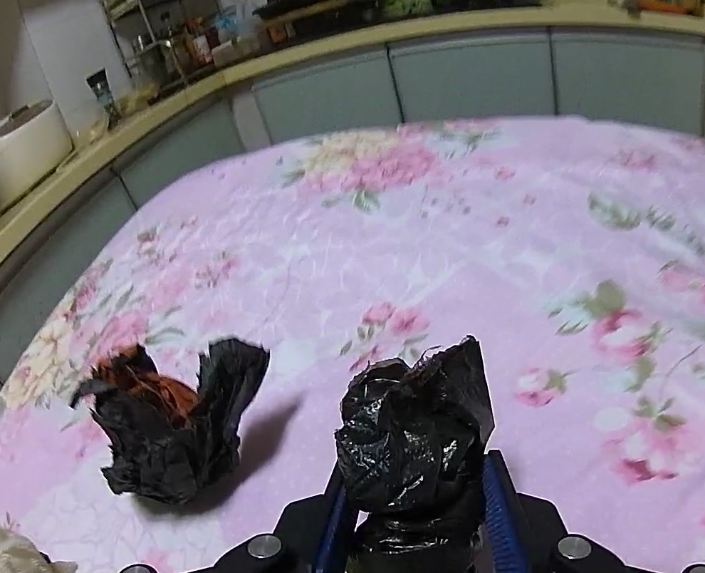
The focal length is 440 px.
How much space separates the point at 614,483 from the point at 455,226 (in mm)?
190

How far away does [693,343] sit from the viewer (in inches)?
5.83

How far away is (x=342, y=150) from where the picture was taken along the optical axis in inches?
17.18

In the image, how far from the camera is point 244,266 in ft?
1.053

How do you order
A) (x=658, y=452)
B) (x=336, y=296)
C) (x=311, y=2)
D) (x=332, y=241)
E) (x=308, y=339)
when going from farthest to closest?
(x=311, y=2)
(x=332, y=241)
(x=336, y=296)
(x=308, y=339)
(x=658, y=452)

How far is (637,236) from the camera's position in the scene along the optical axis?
0.222 metres

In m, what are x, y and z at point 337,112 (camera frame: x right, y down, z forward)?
(-0.048, -0.440, 1.047)

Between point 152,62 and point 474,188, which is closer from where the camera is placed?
point 474,188

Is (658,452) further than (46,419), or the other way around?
(46,419)

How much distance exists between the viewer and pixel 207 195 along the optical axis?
1.483 ft

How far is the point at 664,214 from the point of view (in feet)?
0.772

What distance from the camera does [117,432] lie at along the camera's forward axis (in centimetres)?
14.9

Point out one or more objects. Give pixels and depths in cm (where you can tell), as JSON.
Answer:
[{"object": "crumpled black bag", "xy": [416, 453], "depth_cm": 9.2}, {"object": "floral worktop", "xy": [566, 262], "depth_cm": 21.9}, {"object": "white rice cooker", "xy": [21, 145]}]

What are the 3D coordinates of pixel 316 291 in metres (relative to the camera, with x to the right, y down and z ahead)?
(-0.022, 0.003, 0.271)

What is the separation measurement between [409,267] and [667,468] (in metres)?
0.178

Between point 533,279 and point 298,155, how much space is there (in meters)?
0.321

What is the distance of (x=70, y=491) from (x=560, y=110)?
107.7 cm

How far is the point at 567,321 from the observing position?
0.617ft
